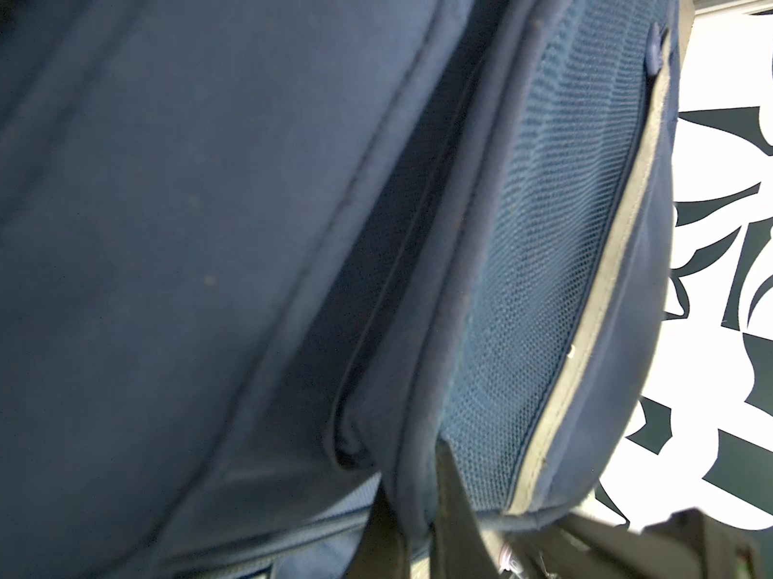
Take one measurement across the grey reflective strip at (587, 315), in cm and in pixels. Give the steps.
Physical size ~ 18.3 cm
Endpoints: (521, 513), (670, 74)
Apparent size = sqrt((670 - 521)**2 + (513 - 74)**2) = 464 px
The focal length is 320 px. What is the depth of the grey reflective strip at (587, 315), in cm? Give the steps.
Depth = focal length * physical size / apparent size = 320 * 18.3 / 464 = 12.6 cm
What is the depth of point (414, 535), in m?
0.068
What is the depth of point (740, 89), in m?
0.507
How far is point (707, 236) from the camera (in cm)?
55.1
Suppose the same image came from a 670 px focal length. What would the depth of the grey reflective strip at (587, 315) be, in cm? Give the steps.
Depth = focal length * physical size / apparent size = 670 * 18.3 / 464 = 26.4 cm
